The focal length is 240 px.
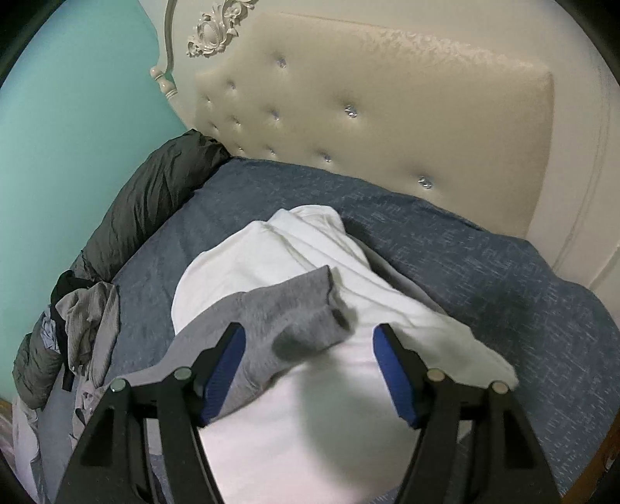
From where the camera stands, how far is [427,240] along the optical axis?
0.26 metres

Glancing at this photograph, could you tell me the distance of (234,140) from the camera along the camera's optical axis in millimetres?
629

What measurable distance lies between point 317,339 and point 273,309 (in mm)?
43

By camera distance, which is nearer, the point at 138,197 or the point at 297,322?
the point at 297,322

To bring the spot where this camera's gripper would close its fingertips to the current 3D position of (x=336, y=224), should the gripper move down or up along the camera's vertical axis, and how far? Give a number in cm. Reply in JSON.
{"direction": "up", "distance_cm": 8.0}

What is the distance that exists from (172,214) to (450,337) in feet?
2.86

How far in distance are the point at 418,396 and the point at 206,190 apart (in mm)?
774

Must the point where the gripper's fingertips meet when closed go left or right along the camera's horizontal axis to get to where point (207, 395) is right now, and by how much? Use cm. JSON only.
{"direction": "left", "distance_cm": 3.7}

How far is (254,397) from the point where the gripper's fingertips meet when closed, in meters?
0.07

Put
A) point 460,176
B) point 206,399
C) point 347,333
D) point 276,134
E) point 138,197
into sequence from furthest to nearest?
point 138,197 → point 276,134 → point 460,176 → point 347,333 → point 206,399

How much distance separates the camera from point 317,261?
19.8 cm

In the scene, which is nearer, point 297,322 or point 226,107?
point 297,322

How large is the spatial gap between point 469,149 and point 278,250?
224 millimetres

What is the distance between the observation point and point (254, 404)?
0.458 ft

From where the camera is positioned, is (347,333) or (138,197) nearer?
(347,333)

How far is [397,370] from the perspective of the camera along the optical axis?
8.2 cm

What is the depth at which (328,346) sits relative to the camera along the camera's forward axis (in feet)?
0.47

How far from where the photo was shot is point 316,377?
0.13 m

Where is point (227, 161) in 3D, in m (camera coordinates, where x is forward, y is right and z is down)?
(0.735, -0.286, -0.363)

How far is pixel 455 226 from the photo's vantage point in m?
0.26

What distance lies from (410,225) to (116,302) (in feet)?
2.75

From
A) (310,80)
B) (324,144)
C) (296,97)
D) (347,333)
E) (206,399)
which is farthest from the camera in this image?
(324,144)

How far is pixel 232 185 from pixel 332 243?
0.51 meters

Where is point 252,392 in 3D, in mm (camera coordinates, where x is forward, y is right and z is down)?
(141, -38, 85)

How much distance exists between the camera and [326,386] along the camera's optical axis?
0.13 meters

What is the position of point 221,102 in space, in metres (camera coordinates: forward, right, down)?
(0.480, -0.230, -0.426)

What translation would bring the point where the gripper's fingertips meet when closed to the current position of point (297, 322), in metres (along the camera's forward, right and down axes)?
(0.021, -0.009, 0.000)
